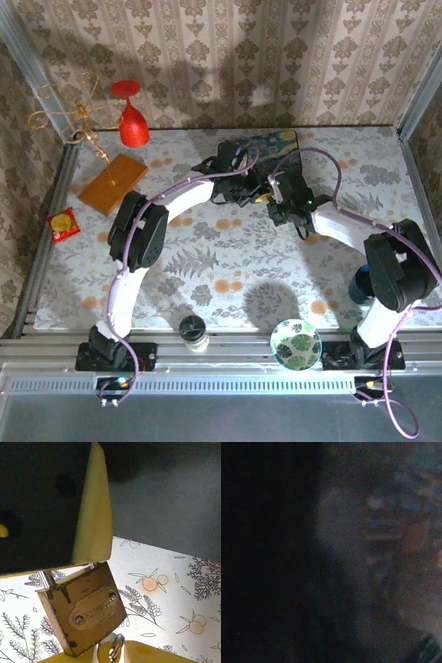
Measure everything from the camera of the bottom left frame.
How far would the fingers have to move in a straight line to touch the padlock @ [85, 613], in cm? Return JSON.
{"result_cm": 3}

